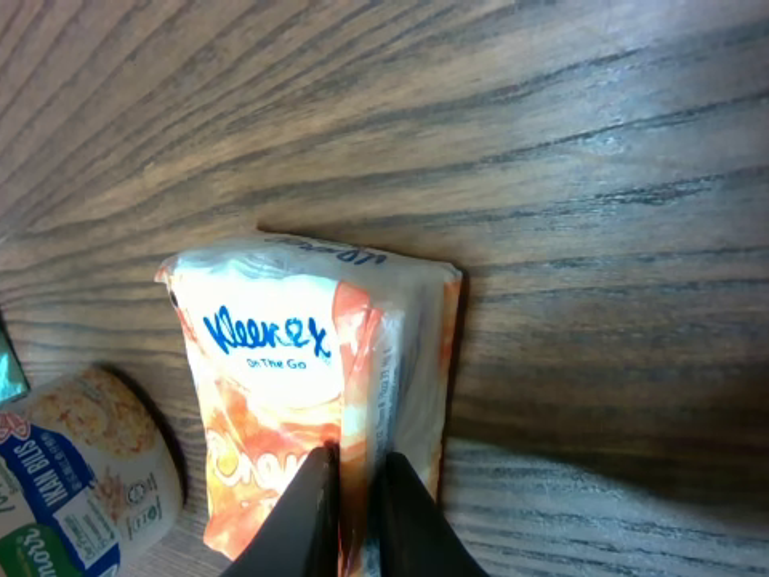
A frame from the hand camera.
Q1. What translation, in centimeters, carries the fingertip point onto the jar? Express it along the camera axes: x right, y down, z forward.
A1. (-9.1, 1.5, 4.8)

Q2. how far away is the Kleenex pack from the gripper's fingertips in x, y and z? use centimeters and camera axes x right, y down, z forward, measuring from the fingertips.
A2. (-1.0, -2.0, -0.3)

